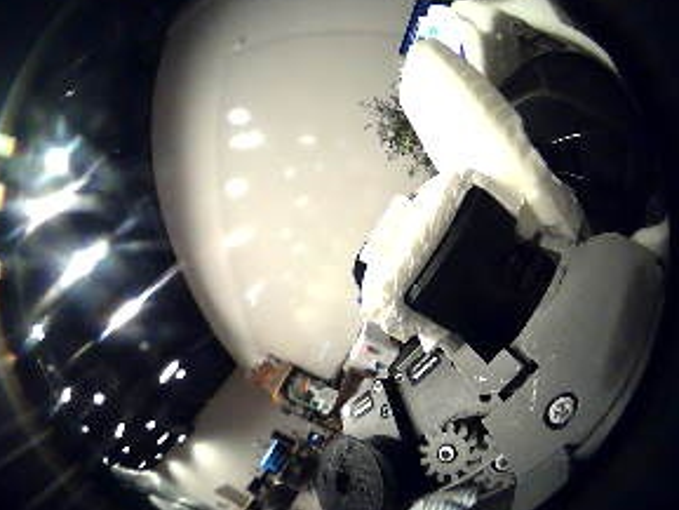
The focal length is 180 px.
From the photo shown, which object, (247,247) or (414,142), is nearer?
(414,142)

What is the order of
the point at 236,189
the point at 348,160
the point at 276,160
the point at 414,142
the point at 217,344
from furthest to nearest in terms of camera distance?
the point at 217,344, the point at 236,189, the point at 276,160, the point at 348,160, the point at 414,142

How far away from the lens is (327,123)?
619 millimetres

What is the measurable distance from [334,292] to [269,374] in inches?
78.10

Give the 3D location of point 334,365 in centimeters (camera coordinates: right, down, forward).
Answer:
(-5.3, 117.3, 172.6)

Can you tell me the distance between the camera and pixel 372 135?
58.7 centimetres

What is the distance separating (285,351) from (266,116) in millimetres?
2339

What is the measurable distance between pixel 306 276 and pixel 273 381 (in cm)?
192.6

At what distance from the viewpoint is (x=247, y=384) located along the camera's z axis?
15.987 feet

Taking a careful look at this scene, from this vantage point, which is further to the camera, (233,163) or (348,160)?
(233,163)

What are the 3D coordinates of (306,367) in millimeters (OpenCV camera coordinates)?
(-433, 1490, 2116)

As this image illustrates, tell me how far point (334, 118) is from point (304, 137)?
0.17 m

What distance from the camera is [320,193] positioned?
2.656ft

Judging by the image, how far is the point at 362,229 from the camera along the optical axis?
82.1 cm

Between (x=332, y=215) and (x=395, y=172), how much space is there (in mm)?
354

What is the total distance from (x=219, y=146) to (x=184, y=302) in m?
4.35

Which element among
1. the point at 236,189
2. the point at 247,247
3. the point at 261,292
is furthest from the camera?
the point at 261,292

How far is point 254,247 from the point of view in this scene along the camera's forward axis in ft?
4.02

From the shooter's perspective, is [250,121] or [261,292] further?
[261,292]

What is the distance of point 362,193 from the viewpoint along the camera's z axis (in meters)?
0.73

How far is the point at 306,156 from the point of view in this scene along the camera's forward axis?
0.73 metres

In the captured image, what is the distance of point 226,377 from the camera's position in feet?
16.23

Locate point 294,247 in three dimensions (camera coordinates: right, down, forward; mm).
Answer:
(-269, -41, 1058)
